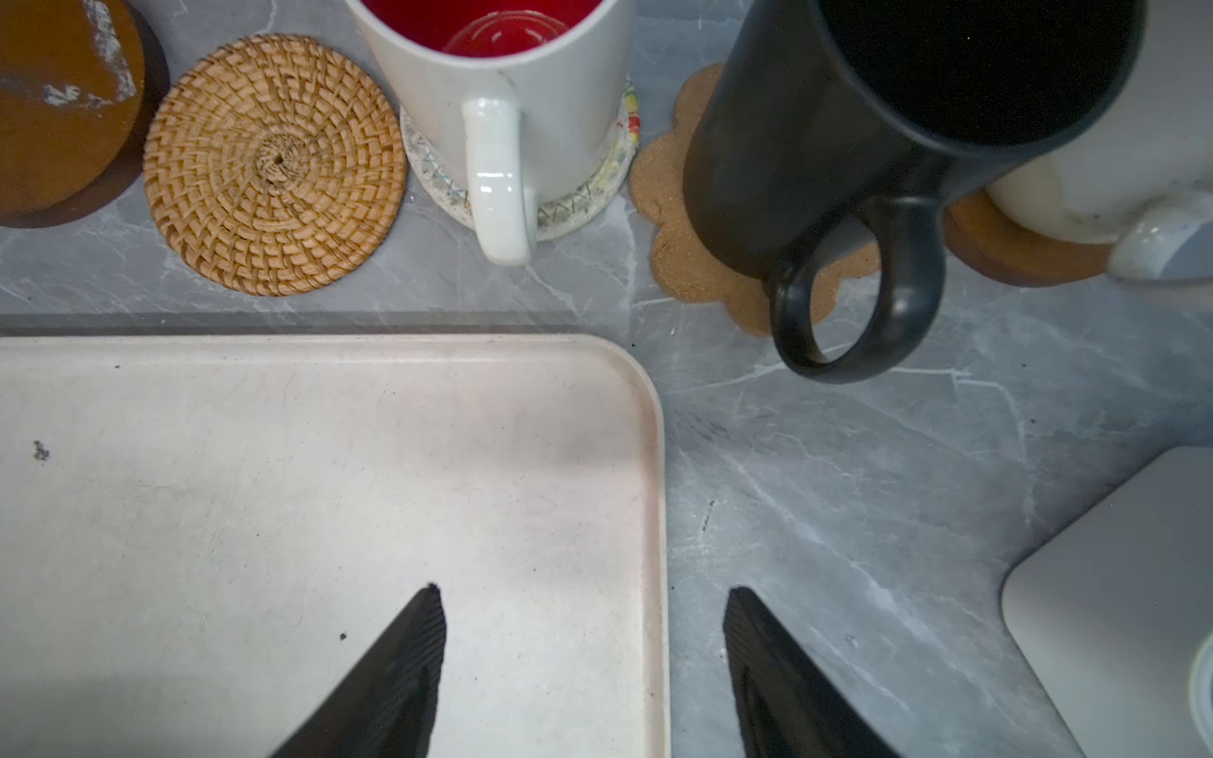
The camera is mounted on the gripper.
Please check if the round woven rattan coaster at (275, 148)'s width goes beyond 260 millimetres. Answer yes or no.
Answer:
No
In this image, which is closer: the round woven rattan coaster at (275, 148) or the matte black mug at (878, 106)?
Answer:
matte black mug
What is the distance between the camera and the tray at (242, 491) in millimeters?
Answer:
174
